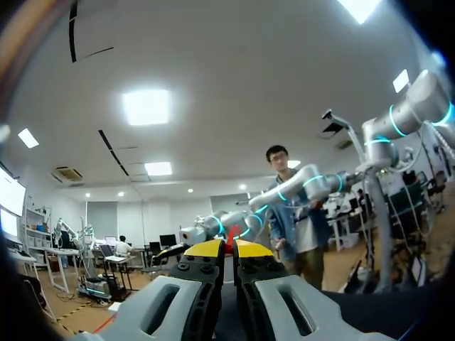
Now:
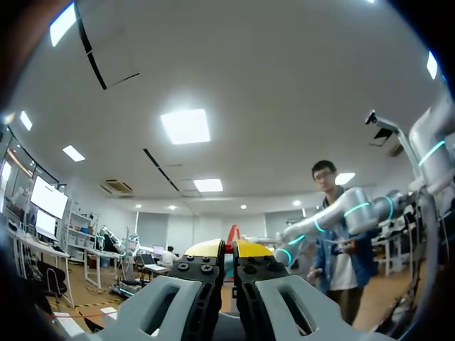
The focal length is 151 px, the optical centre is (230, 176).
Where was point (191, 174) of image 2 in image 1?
[143, 157]
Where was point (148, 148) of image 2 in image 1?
[103, 129]
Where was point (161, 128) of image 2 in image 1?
[121, 108]
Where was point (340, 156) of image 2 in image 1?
[291, 144]
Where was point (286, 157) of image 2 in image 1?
[237, 142]
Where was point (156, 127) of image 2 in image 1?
[116, 106]
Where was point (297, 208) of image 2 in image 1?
[242, 192]
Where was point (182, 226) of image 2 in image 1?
[131, 213]
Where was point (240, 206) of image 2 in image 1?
[187, 190]
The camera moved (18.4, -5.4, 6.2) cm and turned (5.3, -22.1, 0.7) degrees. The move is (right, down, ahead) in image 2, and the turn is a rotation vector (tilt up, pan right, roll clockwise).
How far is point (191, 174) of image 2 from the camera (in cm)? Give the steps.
In image 1: (143, 157)
Lens distortion: too large to triangulate
Depth by eye: about 303.9 cm
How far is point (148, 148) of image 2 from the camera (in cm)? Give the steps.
In image 1: (103, 129)
Lens distortion: too large to triangulate
Depth by eye: about 221.2 cm
